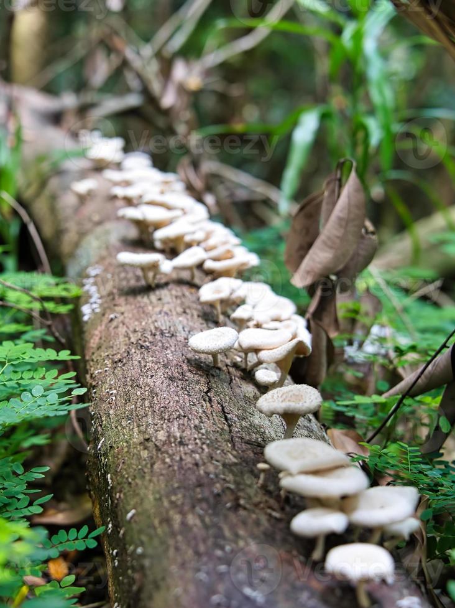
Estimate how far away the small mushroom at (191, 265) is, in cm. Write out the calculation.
Endpoints: (205, 250), (189, 278)
Actual size ≈ 2.5 cm
Size in the image = √((205 − 189)² + (278 − 250)²) = 32 px
Focal length ≈ 780 px
Distance from the camera = focal length × actual size / size in the image = 780 × 2.5 / 32 = 60.9 cm
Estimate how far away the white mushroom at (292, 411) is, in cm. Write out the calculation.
Endpoints: (283, 437), (322, 400)
Actual size ≈ 3.1 cm
Size in the image = √((322 − 283)² + (437 − 400)²) = 54 px
Distance from the camera = focal length × actual size / size in the image = 780 × 3.1 / 54 = 44.8 cm
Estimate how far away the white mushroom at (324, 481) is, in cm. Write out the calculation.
Endpoints: (284, 489), (367, 476)
Actual size ≈ 4.2 cm
Size in the image = √((367 − 284)² + (489 − 476)²) = 84 px
Distance from the camera = focal length × actual size / size in the image = 780 × 4.2 / 84 = 39.0 cm
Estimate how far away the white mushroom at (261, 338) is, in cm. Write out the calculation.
Endpoints: (237, 340), (291, 340)
Actual size ≈ 3.5 cm
Size in the image = 291 − 237 = 54 px
Distance from the camera = focal length × actual size / size in the image = 780 × 3.5 / 54 = 50.6 cm
